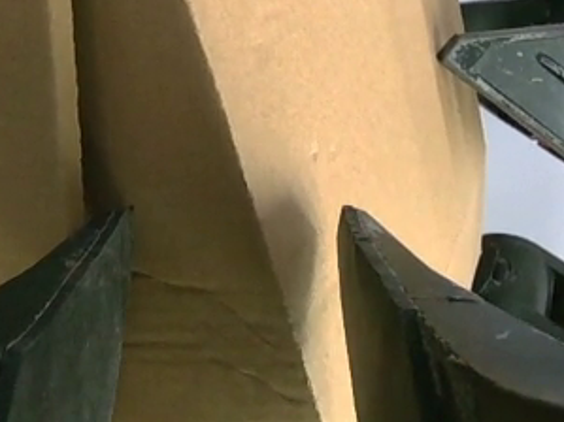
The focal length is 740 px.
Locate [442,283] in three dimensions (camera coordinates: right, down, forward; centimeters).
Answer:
(2.2, 1.0, 10.6)

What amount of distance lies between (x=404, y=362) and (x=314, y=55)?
95 millimetres

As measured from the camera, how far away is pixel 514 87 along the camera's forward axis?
28.4 centimetres

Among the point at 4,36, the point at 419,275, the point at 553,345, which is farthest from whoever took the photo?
the point at 4,36

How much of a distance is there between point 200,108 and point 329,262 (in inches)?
2.01

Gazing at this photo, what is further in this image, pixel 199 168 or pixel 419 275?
pixel 199 168

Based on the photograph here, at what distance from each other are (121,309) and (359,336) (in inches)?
1.70

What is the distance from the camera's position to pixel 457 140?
30.1 cm

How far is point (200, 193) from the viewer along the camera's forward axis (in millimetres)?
136

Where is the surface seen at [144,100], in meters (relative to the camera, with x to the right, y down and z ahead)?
(-0.025, -0.020, 0.131)

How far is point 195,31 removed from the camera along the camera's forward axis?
12.3cm

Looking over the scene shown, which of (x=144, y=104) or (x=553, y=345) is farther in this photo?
(x=144, y=104)

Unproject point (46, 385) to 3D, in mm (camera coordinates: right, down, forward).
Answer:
(-27, 20, 85)

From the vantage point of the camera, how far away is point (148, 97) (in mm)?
131

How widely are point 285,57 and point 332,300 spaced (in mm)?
53

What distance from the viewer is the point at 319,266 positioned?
0.519 ft

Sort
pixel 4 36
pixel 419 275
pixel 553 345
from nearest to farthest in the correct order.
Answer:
pixel 553 345, pixel 419 275, pixel 4 36

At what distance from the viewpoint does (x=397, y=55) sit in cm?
23.3

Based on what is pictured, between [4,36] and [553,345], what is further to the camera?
[4,36]

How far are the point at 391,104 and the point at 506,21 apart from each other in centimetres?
18.0

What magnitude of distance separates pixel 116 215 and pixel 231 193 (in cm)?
2.2

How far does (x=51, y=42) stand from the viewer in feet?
0.41

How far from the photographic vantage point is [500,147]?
30.77 inches
